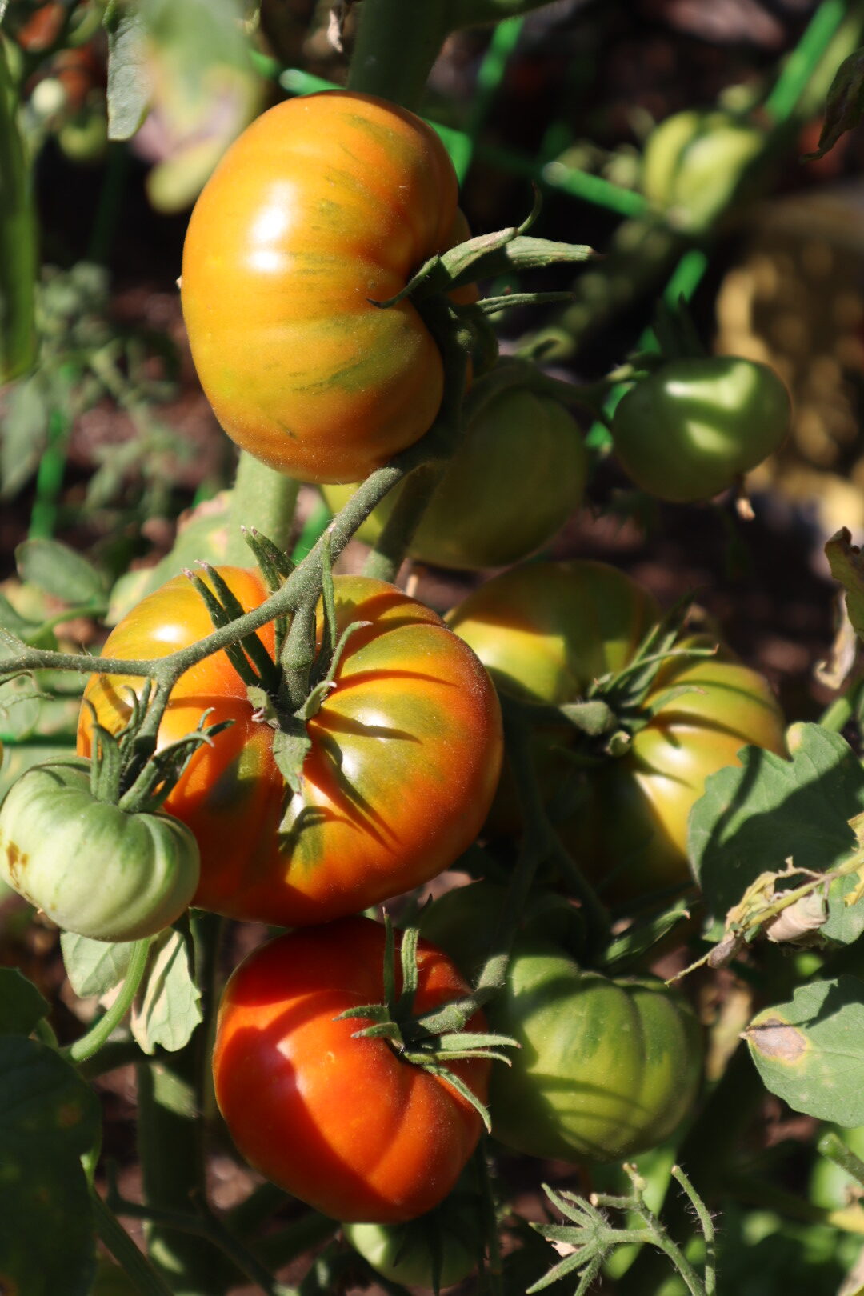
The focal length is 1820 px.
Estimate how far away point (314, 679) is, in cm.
39.5
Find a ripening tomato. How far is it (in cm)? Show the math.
Location: (355, 758)
Edges: (83, 708), (491, 794)
Apparent size = sqrt((491 - 83)^2 + (794 - 708)^2) = 417 px
True size: about 8.9 cm
Distance = focal length * true size / apparent size = 1820 * 8.9 / 417 = 38.8 cm
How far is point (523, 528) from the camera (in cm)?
48.5
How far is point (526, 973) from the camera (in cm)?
43.0
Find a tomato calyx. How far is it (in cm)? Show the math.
Location: (293, 658)
Edges: (257, 532), (298, 791)
Apparent size = sqrt((298 - 257)^2 + (791 - 532)^2) = 262 px
True size: about 5.5 cm
Distance = focal length * true size / apparent size = 1820 * 5.5 / 262 = 38.2 cm
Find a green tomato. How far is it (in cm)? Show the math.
Location: (665, 723)
Edges: (522, 568), (688, 879)
Apparent size = sqrt((688 - 522)^2 + (879 - 568)^2) = 353 px
True size: about 9.6 cm
Distance = focal length * true size / apparent size = 1820 * 9.6 / 353 = 49.5 cm
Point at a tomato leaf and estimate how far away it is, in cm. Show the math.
Location: (166, 997)
Edges: (162, 1047), (174, 930)
Apparent size = sqrt((174 - 162)^2 + (1047 - 930)^2) = 118 px
True size: about 2.8 cm
Distance = focal length * true size / apparent size = 1820 * 2.8 / 118 = 43.2 cm
